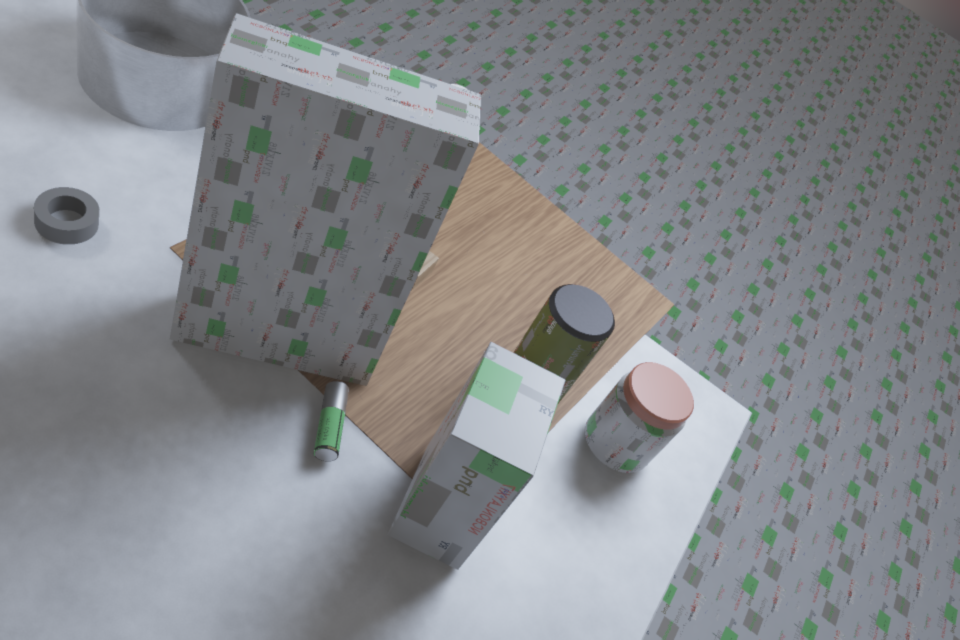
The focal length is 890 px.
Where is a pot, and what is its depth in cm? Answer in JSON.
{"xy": [149, 75], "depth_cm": 87.5}
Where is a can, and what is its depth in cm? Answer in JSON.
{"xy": [567, 332], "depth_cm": 78.5}
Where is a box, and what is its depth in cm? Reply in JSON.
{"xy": [315, 200], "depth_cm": 64.8}
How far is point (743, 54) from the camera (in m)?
3.547
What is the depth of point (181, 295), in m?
0.730
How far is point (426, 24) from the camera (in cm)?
285.0
